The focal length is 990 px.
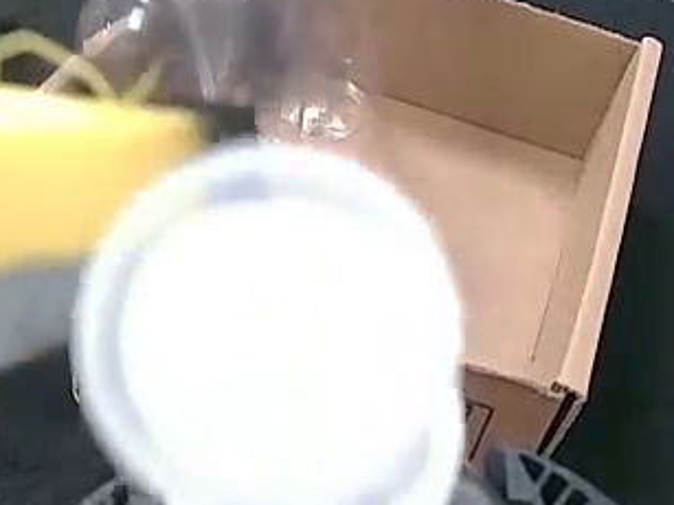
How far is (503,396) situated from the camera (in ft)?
0.738

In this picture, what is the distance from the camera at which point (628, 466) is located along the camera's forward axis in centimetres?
26.6

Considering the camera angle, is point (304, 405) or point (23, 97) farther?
point (23, 97)

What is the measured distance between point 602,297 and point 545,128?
0.402 feet

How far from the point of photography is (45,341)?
0.116 m

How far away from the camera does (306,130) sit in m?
0.335

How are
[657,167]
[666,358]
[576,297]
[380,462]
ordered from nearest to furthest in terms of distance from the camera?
[380,462]
[576,297]
[666,358]
[657,167]

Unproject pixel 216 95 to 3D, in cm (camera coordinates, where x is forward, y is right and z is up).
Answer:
(23.2, -2.8, 3.6)

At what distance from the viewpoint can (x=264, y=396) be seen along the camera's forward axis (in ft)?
0.246

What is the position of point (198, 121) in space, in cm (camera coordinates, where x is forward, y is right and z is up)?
(11.3, -1.6, 1.5)

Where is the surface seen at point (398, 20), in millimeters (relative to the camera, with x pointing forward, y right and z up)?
(333, 20, 76)

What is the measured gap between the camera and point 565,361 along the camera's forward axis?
21.8 cm

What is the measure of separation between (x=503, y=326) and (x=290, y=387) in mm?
224

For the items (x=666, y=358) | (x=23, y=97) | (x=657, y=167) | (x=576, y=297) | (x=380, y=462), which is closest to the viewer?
(x=380, y=462)

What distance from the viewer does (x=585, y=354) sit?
0.724ft

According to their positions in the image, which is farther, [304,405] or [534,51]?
[534,51]

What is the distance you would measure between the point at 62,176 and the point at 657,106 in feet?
1.023

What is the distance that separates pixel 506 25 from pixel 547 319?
100mm

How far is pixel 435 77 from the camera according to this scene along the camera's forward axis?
1.118 feet

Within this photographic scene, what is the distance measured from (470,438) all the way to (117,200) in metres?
0.149

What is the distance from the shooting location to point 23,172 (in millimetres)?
101

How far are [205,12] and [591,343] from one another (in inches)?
4.42

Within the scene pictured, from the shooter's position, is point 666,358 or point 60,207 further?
point 666,358
